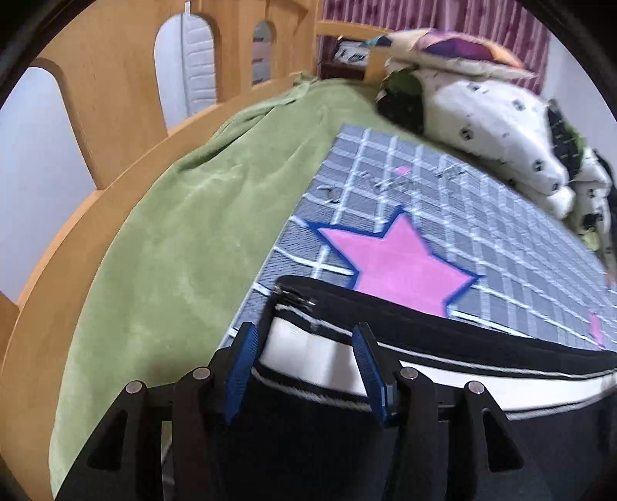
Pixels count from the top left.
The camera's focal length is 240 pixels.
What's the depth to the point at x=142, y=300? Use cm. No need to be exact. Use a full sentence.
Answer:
The point at x=142, y=300 lies at roughly 16 centimetres from the camera.
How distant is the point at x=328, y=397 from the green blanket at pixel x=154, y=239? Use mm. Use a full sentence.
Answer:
Measured point to point, the green blanket at pixel x=154, y=239 and the point at x=328, y=397 are 193 millimetres apart.
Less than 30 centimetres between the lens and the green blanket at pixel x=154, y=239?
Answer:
Yes
